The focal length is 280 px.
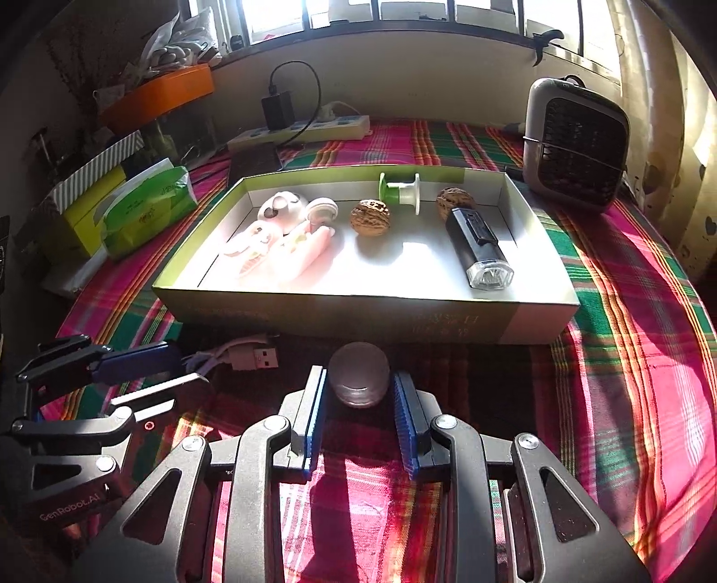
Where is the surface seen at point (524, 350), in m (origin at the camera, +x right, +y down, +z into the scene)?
(0.091, 0.027, 0.129)

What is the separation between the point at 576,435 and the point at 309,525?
5.28 inches

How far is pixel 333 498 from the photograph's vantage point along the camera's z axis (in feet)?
0.314

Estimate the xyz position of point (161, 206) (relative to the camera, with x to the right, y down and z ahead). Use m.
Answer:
(-0.223, -0.108, 0.245)

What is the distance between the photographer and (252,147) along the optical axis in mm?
391

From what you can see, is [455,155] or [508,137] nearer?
[455,155]

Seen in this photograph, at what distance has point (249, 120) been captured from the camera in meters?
0.482

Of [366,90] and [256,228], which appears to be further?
[366,90]

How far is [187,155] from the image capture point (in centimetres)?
44.2

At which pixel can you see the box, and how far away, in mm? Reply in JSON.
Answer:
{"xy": [358, 316], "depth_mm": 127}

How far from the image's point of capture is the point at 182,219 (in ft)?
0.900

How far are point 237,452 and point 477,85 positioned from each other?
0.596m

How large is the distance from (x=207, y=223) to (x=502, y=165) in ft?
1.119

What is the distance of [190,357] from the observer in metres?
0.141

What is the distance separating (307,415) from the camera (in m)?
0.083

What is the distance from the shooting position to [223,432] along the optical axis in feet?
0.386

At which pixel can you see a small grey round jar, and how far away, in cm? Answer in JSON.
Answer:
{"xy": [359, 380], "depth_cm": 11.3}

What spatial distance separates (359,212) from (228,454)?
0.548ft

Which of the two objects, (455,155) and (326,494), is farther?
(455,155)
